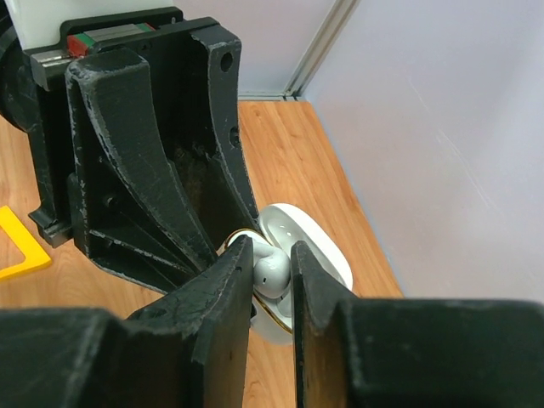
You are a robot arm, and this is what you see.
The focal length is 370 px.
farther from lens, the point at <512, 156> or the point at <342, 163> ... point at <342, 163>
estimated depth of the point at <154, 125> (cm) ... 12.3
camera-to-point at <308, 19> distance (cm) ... 72.0
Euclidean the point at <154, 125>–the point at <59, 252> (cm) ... 45.9
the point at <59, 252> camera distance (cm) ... 50.0
